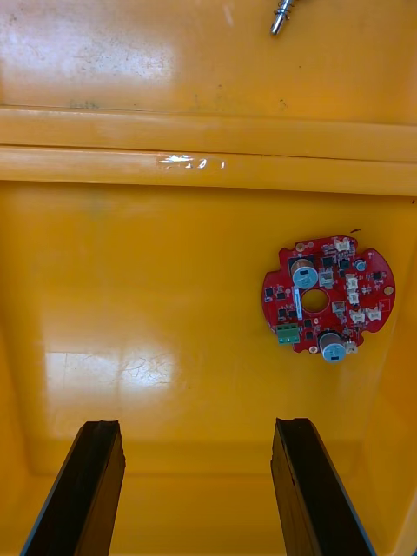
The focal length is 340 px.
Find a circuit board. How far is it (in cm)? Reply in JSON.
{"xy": [356, 294], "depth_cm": 23.2}
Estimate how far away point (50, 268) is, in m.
0.241
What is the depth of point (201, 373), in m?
0.276
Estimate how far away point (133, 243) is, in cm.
23.6
